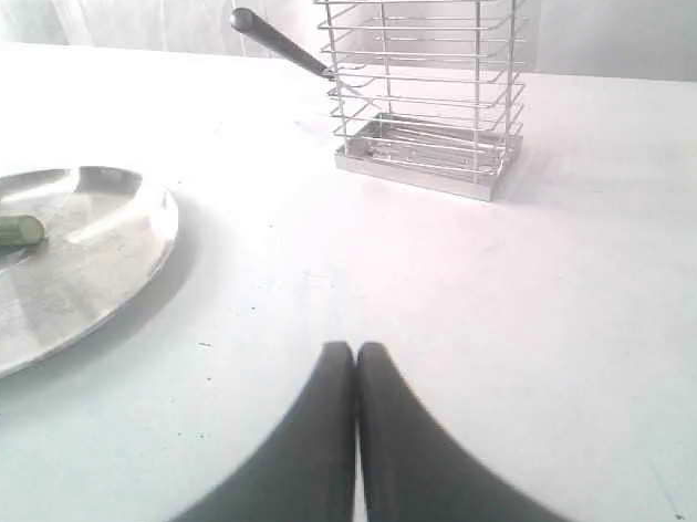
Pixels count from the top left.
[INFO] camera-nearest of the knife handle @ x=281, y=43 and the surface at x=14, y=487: surface at x=14, y=487
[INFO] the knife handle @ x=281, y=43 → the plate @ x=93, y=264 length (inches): 9
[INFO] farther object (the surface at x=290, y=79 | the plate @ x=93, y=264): surface at x=290, y=79
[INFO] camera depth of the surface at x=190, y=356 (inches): 13
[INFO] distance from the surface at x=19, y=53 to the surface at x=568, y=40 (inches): 34
